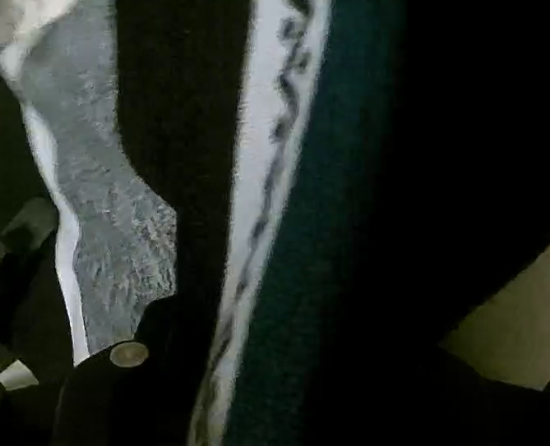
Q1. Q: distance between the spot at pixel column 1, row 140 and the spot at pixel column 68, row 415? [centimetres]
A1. 14.8 cm

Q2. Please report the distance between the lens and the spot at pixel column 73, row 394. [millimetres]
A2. 73 mm

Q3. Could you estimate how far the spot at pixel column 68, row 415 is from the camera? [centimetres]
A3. 6.8 cm

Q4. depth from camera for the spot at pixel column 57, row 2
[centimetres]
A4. 38.9 cm

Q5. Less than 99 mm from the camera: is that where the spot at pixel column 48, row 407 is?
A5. yep

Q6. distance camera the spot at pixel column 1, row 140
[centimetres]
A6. 17.9 cm

